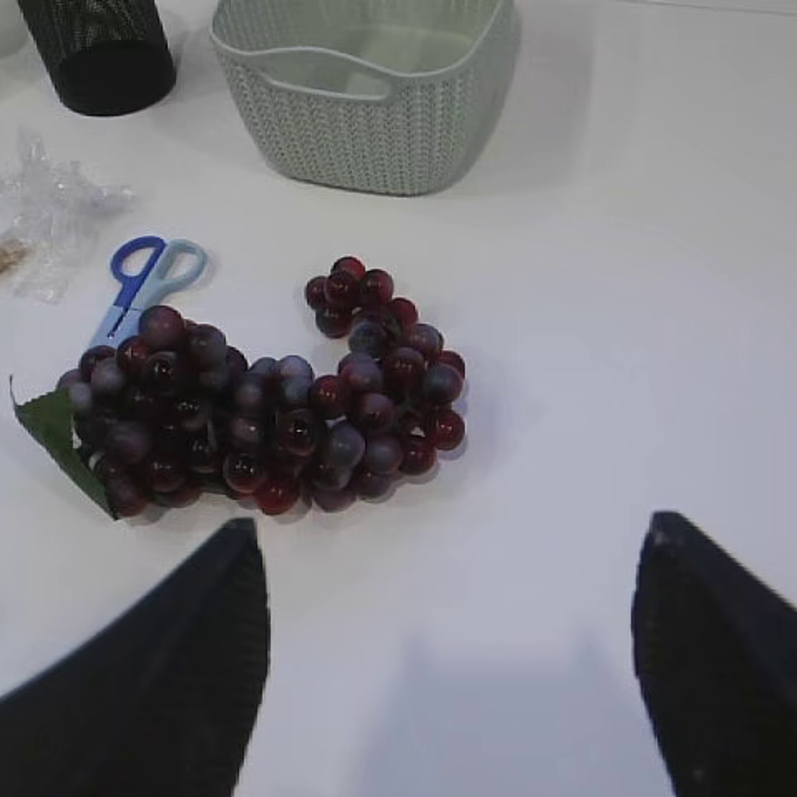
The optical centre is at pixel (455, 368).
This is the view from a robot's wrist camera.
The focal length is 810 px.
To reach the grape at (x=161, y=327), what x, y, z offset in cm should be added to the fingertip position? Axes are the camera's: x right, y down, z forward.
Answer:
(-11.8, -4.1, 21.1)
